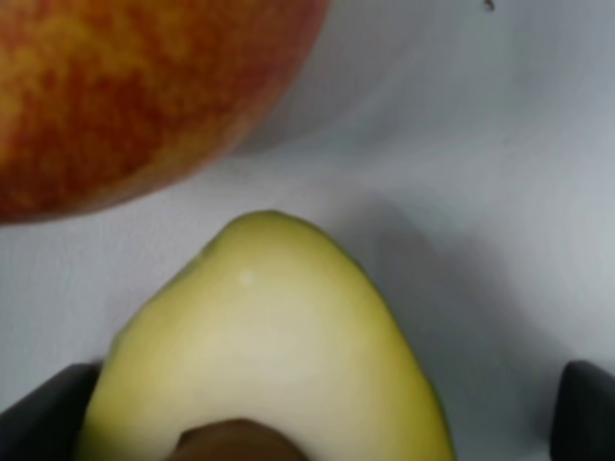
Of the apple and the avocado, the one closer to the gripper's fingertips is the avocado.
